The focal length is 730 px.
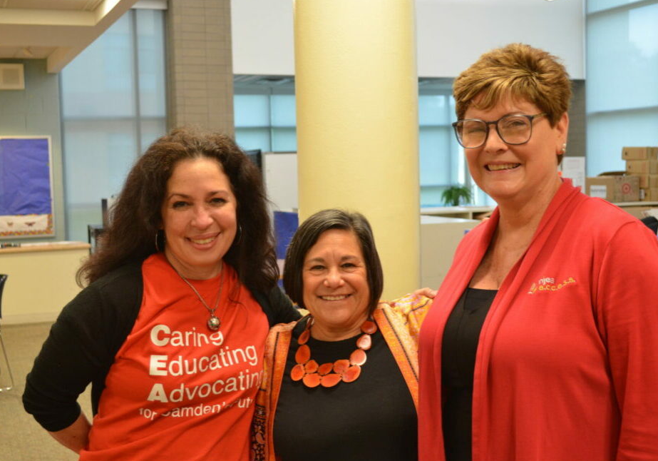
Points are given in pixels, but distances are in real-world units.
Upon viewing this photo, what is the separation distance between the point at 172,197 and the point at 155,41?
9349 millimetres

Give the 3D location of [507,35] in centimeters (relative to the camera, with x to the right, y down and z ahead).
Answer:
(313, -343, 1280)

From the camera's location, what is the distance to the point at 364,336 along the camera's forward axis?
6.06 feet

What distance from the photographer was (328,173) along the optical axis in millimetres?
2594

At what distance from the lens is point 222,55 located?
33.5ft

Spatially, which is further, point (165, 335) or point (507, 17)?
point (507, 17)

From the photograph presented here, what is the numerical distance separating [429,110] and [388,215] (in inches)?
479

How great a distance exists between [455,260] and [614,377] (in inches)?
21.4

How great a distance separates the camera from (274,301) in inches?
79.9

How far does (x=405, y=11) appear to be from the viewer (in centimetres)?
259

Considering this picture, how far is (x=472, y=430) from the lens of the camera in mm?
1534

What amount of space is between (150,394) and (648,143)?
42.9ft

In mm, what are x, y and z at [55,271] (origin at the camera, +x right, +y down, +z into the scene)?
(-3290, 493, 8741)

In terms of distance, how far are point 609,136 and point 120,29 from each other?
8914mm

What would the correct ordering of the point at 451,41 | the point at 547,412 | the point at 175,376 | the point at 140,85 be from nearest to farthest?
the point at 547,412, the point at 175,376, the point at 140,85, the point at 451,41

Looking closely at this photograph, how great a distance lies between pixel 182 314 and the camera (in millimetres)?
1755

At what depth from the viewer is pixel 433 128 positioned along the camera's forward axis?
14.5 m

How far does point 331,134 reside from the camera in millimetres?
2573

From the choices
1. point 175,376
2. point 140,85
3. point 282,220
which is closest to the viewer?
point 175,376

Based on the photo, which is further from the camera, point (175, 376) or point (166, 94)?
point (166, 94)

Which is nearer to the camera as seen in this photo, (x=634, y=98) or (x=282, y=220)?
(x=282, y=220)

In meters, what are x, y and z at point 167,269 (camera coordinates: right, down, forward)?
(-0.40, 0.10, 1.81)

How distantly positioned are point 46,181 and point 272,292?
8.82 metres
